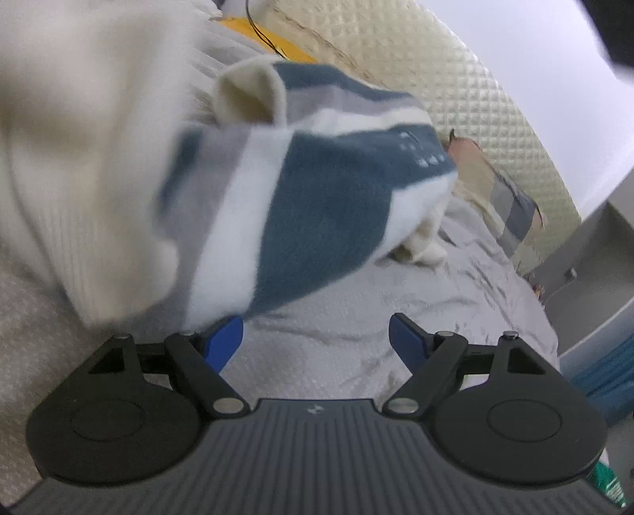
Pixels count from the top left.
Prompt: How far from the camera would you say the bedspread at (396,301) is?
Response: 361 mm or so.

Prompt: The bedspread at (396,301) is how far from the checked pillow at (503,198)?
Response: It's about 945 mm.

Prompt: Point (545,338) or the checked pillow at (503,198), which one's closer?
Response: Point (545,338), I think.

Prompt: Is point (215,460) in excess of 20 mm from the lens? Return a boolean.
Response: True

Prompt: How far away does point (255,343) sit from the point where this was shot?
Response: I'd estimate 200 mm.

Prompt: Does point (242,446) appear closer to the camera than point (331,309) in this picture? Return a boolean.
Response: True

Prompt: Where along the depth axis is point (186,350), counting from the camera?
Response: Its depth is about 84 mm.

